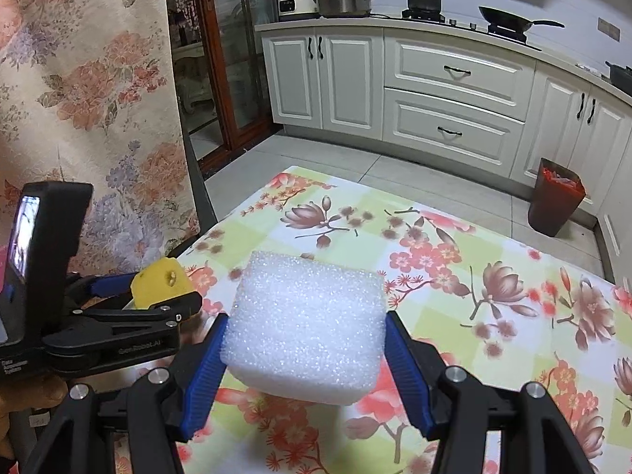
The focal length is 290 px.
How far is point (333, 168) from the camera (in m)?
1.54
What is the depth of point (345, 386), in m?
0.10
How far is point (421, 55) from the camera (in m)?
1.07
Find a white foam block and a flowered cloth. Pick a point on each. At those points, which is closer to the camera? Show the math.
White foam block: pixel (304, 335), depth ≈ 10.5 cm
Flowered cloth: pixel (281, 473), depth ≈ 14.5 cm
Compare the depths: 10.5 < 14.5
Answer: white foam block
